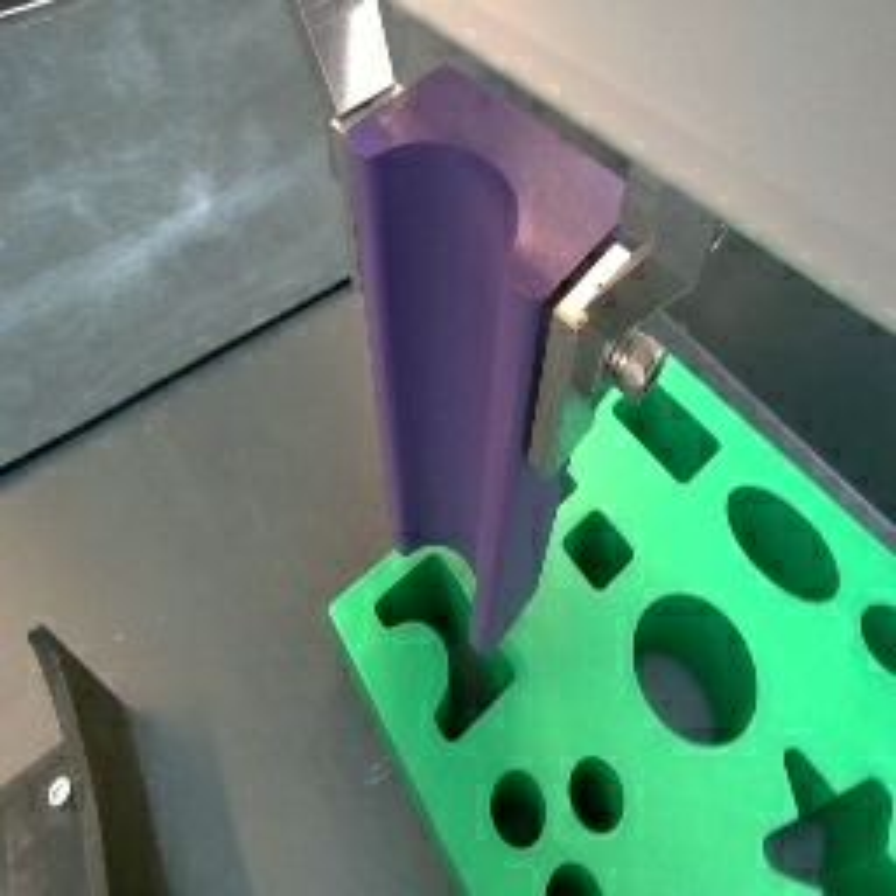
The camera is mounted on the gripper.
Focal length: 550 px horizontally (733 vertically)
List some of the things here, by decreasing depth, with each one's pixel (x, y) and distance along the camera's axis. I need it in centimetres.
green shape sorting board: [694, 694], 27.7 cm
black plastic part: [103, 841], 20.9 cm

